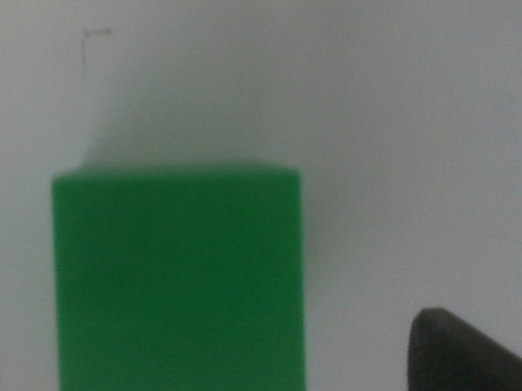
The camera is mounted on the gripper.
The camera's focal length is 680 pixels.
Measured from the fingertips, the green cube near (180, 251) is 33 mm away.
